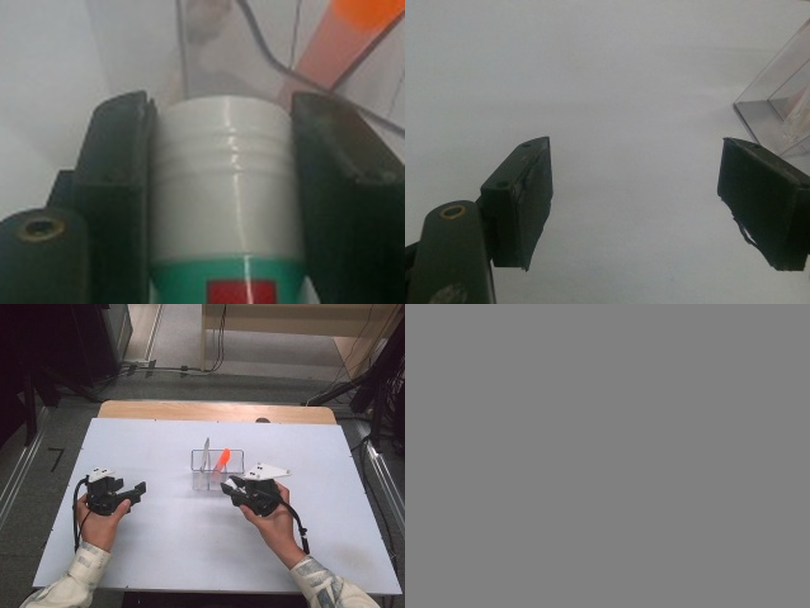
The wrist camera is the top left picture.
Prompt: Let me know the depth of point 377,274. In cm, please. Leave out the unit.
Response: 8.0

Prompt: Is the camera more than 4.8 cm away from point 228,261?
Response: yes

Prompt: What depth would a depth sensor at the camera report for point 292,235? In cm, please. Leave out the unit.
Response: 8.9

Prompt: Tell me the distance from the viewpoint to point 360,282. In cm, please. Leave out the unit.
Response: 8.0

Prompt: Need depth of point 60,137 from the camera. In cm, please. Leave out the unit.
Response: 22.9

